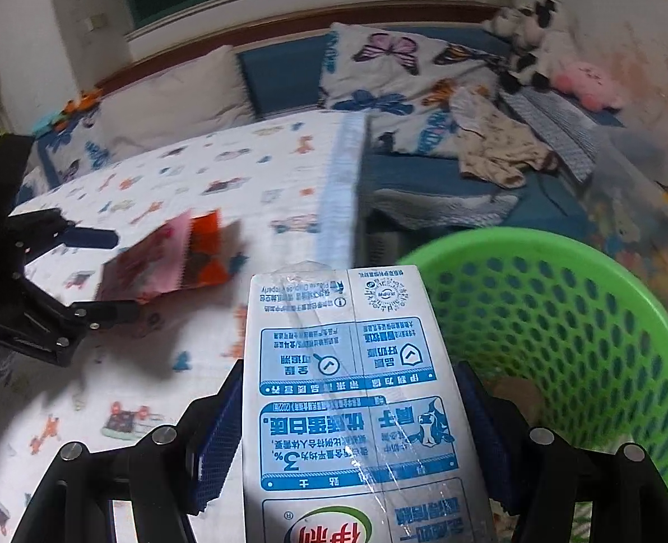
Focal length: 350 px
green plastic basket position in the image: [602, 353]
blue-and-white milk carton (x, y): [356, 437]
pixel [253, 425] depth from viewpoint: 9cm
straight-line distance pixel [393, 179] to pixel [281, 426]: 87cm
